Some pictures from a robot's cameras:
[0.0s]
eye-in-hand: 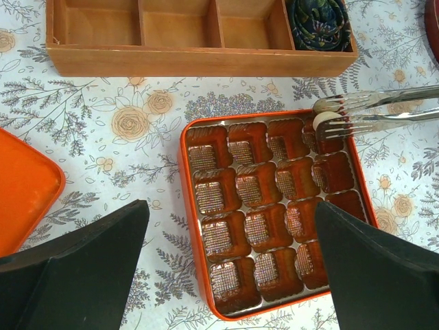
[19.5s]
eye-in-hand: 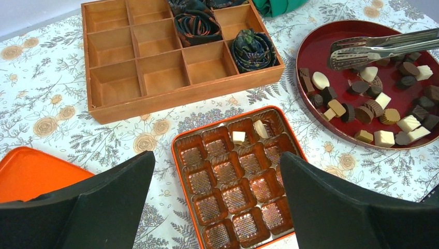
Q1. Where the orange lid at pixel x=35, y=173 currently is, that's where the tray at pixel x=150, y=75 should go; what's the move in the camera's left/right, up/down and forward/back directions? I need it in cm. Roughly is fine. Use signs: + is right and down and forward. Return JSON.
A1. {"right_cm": -16, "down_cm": 18, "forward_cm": -8}

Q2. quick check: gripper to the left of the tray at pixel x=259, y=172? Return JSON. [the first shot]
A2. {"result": true}

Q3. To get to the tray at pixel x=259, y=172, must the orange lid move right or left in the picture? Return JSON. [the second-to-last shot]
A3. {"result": "right"}

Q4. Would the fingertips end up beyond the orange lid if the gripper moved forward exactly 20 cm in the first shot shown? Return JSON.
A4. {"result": true}

